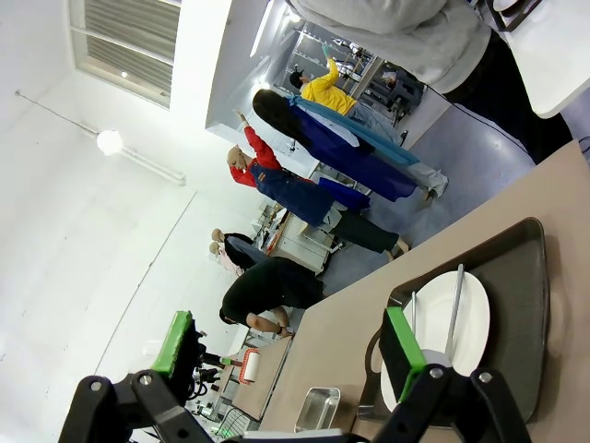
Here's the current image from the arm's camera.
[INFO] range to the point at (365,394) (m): 0.58
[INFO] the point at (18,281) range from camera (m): 3.44
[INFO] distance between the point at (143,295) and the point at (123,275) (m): 0.42
